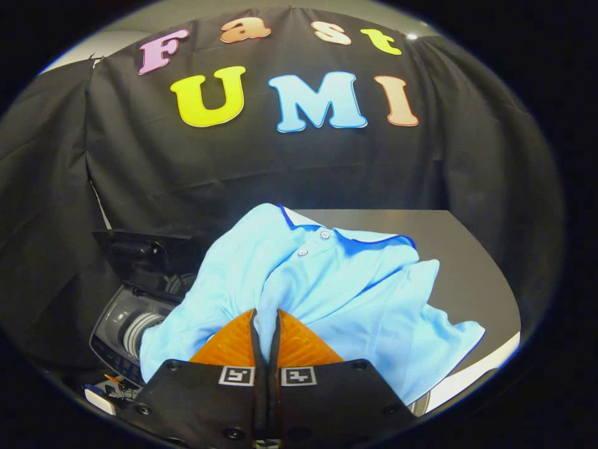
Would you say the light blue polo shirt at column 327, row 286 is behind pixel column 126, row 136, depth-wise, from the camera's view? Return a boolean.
false
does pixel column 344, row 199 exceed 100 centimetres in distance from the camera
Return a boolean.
false
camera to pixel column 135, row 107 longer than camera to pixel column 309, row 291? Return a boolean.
true
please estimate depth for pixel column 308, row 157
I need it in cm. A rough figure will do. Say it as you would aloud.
seventy-eight centimetres
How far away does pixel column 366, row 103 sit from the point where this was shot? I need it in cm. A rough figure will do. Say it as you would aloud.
sixty-seven centimetres
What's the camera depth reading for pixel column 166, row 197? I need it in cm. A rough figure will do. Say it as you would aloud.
seventy-seven centimetres
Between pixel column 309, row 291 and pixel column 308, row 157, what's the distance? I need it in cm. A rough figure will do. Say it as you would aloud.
seventy-two centimetres
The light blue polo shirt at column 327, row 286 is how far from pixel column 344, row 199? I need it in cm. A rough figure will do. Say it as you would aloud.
seventy-four centimetres
